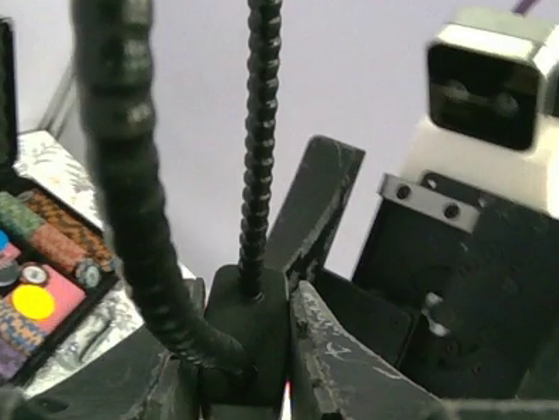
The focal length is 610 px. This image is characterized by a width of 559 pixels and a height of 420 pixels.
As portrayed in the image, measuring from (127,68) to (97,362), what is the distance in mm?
56

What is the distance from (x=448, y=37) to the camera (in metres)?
0.209

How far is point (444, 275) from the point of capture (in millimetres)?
228

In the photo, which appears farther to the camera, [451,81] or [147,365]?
[451,81]

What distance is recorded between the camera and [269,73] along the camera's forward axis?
0.337 ft

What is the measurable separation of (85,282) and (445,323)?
0.640 metres

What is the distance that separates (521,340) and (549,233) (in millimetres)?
36

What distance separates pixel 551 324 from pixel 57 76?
35.74 inches

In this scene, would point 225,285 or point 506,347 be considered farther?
point 506,347

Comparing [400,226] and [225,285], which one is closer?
[225,285]

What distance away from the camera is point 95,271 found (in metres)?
0.787

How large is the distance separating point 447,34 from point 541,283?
8.9 cm

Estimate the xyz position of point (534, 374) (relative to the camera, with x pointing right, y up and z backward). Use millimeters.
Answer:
(75, -48, -181)

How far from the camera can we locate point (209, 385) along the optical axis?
0.116 meters

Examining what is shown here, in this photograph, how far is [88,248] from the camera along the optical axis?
798 millimetres

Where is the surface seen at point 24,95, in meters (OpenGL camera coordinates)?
(-0.391, 0.176, -0.909)

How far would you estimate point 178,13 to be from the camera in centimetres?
87.3

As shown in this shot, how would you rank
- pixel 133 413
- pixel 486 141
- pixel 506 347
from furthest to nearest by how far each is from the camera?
pixel 486 141
pixel 506 347
pixel 133 413

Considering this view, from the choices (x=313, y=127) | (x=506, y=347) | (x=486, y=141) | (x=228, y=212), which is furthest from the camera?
(x=228, y=212)

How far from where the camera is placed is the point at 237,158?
2.961 ft

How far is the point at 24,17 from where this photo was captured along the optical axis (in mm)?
790

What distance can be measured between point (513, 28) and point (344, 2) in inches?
23.84

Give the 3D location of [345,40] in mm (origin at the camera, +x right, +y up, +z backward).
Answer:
(85, 220, -790)
